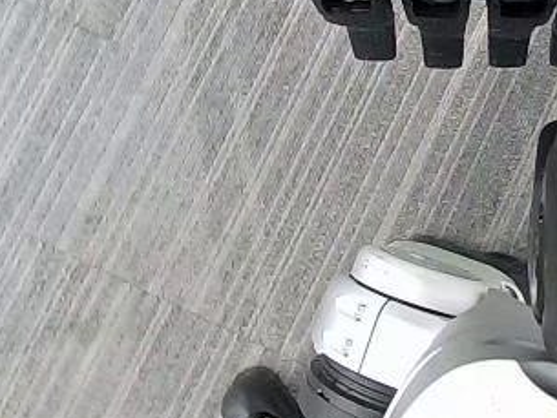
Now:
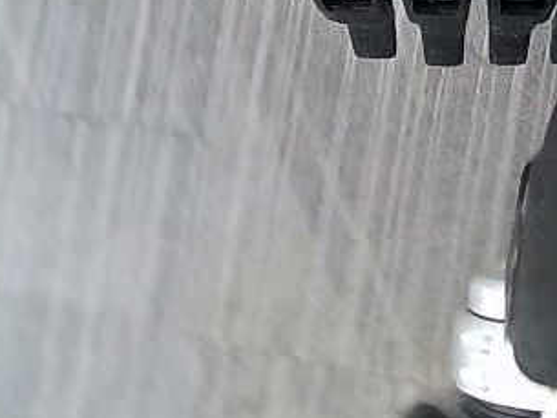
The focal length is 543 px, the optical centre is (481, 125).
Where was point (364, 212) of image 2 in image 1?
[262, 163]
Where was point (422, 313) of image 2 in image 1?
[292, 277]
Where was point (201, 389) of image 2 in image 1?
[29, 298]
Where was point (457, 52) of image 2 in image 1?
on the gripper
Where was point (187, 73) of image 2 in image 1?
out of view
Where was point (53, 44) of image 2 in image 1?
out of view
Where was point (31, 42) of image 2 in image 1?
out of view
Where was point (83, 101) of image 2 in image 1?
out of view
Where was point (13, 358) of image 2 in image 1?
out of view
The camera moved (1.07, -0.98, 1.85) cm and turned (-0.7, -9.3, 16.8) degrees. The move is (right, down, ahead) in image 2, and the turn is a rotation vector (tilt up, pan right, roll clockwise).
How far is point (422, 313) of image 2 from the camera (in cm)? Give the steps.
In image 1: (292, 277)
Lens distortion: small
With the camera's turn undone = (292, 277) rotated by (0.7, 9.3, -16.8) degrees = (434, 299)
Shift in y = 299 - 313 = -14 px
Pixels from centre = 299 - 125 = 174 px
Depth = (focal length * move down - pixels from centre * move ahead) / shift = (543 * (-0.98) - 174 * 1.85) / (-14) = (-532.14 - 321.9) / (-14) = -854.04 / (-14) = 61.0 cm
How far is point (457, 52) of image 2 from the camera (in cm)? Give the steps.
In image 1: it moves with the camera, so can't triangulate
Estimated depth: about 13.7 cm
